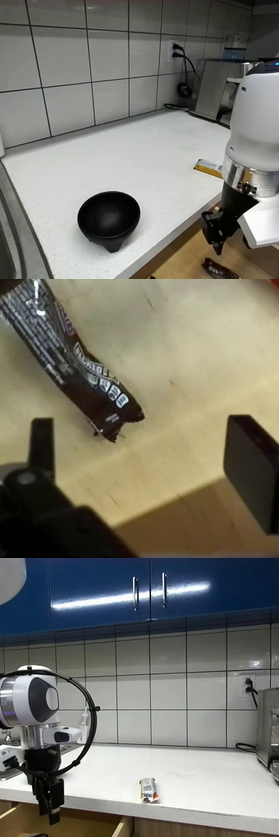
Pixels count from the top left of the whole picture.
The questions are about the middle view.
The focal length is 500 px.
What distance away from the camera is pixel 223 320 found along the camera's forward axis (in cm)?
31.0

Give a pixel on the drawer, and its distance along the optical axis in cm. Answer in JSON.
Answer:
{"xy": [209, 334], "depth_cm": 31.3}

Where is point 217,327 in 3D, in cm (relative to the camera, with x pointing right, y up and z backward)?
(4.6, 5.5, -31.2)

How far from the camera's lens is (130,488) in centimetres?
35.4

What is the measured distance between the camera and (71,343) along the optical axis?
0.250 metres

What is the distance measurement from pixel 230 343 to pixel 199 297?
3.5 cm

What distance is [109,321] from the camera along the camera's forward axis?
30.2 centimetres

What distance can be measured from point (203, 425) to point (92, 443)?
7.3 cm

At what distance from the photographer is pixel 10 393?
0.316 meters

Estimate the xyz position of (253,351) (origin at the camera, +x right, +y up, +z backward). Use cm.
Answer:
(6.8, 4.1, -32.1)

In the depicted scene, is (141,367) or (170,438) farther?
(170,438)

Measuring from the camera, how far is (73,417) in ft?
1.074

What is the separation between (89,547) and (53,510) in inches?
0.75

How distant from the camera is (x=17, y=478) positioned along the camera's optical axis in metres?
0.119

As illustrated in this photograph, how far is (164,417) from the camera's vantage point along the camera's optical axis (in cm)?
33.3

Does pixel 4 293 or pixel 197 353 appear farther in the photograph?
pixel 197 353
